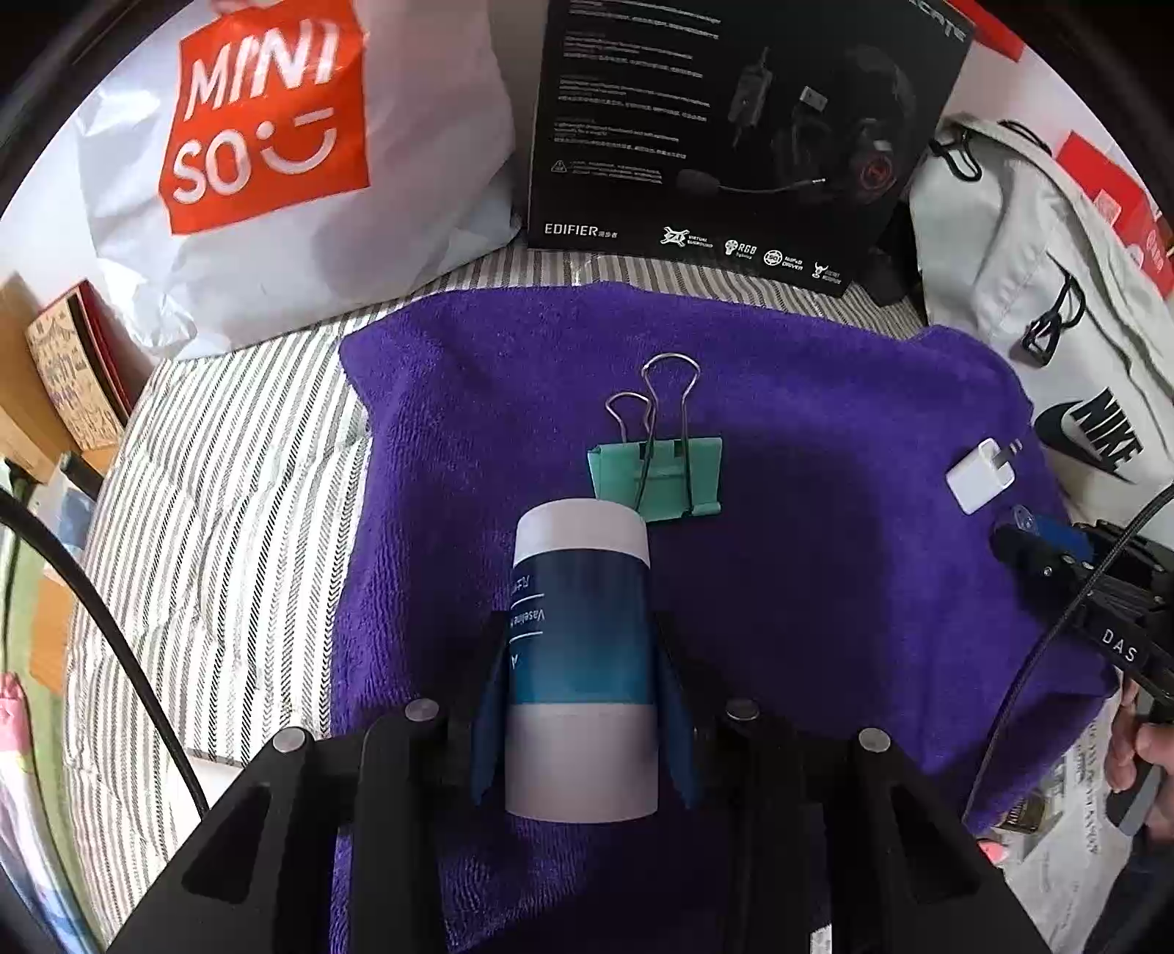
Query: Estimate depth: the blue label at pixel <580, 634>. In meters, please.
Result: Approximately 0.093 m.
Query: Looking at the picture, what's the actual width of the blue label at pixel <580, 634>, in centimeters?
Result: It measures about 3.2 cm.
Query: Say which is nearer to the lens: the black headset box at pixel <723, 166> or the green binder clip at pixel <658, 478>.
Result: It's the green binder clip.
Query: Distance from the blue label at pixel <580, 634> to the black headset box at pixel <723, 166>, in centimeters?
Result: It comes to 22.7 cm.
